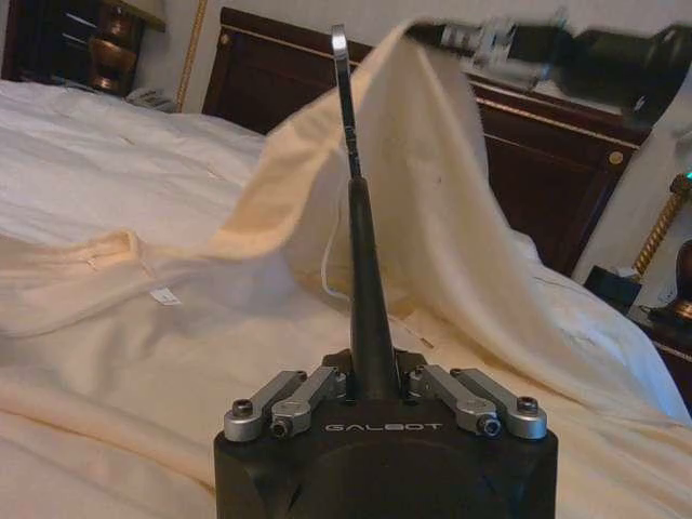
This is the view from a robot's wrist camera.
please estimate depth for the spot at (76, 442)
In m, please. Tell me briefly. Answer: The camera is 0.197 metres from the spot at (76, 442).
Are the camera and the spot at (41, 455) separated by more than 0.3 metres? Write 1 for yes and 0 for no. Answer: 0
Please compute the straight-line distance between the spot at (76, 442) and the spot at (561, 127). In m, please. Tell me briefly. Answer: approx 1.766 metres
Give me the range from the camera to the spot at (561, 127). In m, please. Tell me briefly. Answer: Close to 1.578 metres.
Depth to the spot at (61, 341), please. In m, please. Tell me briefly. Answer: About 0.257 metres.
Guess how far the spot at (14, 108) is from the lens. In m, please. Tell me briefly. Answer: I'd estimate 0.958 metres.
